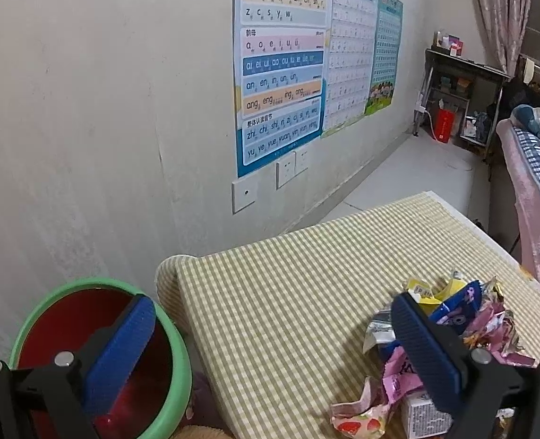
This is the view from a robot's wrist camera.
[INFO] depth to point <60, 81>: 29.9 centimeters
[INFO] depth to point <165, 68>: 42.7 centimeters
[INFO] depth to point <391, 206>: 52.5 centimeters
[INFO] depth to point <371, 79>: 110.0 centimeters
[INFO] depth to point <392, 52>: 118.7 centimeters
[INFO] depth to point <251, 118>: 65.3 centimeters
